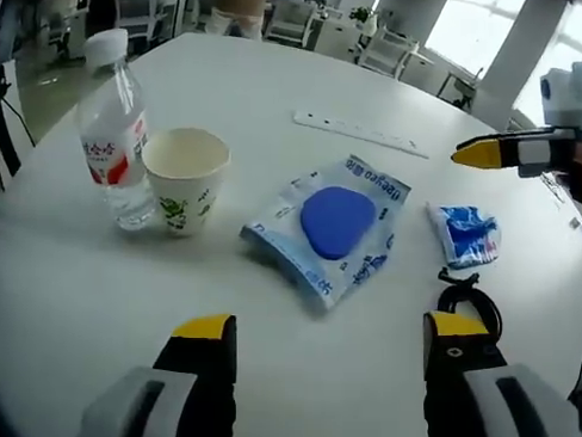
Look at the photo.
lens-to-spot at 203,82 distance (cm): 43.9
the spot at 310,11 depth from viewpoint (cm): 212.9
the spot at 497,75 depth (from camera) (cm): 173.8
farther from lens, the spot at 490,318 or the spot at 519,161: spot at 490,318
